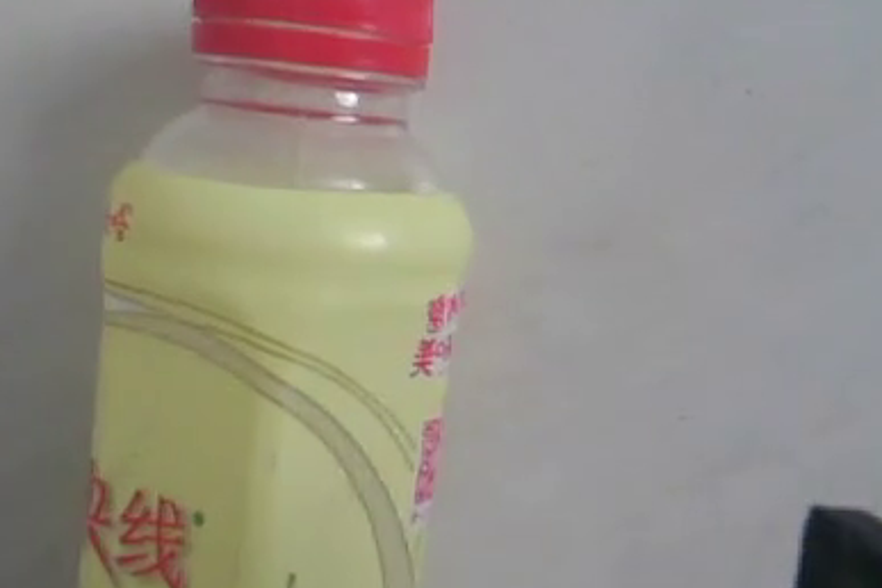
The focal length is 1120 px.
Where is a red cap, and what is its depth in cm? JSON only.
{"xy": [272, 3], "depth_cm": 17.3}
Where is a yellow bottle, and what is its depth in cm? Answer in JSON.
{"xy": [286, 249], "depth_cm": 16.6}
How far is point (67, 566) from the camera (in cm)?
24.5
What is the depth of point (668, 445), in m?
0.232
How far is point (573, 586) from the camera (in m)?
0.238
